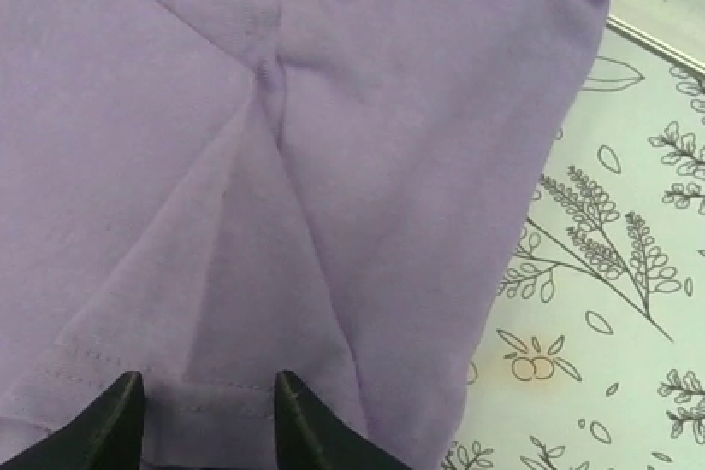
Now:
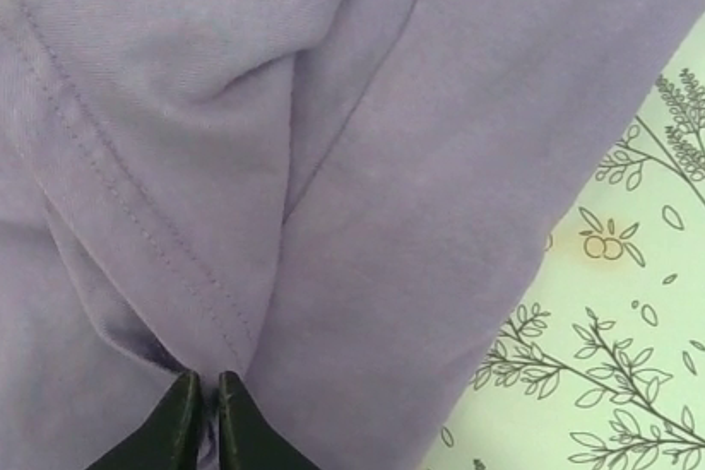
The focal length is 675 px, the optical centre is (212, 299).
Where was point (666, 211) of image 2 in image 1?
[589, 316]
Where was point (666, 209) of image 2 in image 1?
[589, 315]
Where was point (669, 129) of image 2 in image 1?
[571, 230]
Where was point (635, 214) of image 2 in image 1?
[558, 326]
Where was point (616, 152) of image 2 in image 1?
[522, 265]
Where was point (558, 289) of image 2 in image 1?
[495, 422]
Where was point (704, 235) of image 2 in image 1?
[636, 334]
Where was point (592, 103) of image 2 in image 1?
[477, 225]
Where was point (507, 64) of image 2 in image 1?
[379, 203]
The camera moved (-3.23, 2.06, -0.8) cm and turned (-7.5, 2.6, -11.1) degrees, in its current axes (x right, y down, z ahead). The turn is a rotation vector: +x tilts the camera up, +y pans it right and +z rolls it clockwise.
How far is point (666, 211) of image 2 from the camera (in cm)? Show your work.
Match in image 1: (589, 316)
Lens distortion: small
Without the rotation = (589, 316) rotated by (7.5, -2.6, 11.1) degrees = (548, 296)
Parallax in x = 548 - 666 = -118 px
Pixels from centre = 548 - 212 = 336 px
Depth = (focal length × move right - pixels from centre × move ahead) / parallax = (675 × (-3.23) - 336 × (-0.8)) / (-118) = (-2180.25 - (-268.8)) / (-118) = -1911.45 / (-118) = 16.2 cm
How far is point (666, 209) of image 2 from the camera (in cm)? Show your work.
Match in image 1: (589, 315)
Lens distortion: small
Without the rotation = (589, 315) rotated by (7.5, -2.6, 11.1) degrees = (548, 295)
Parallax in x = 548 - 666 = -118 px
Pixels from centre = 548 - 212 = 336 px
Depth = (focal length × move right - pixels from centre × move ahead) / parallax = (675 × (-3.23) - 336 × (-0.8)) / (-118) = (-2180.25 - (-268.8)) / (-118) = -1911.45 / (-118) = 16.2 cm
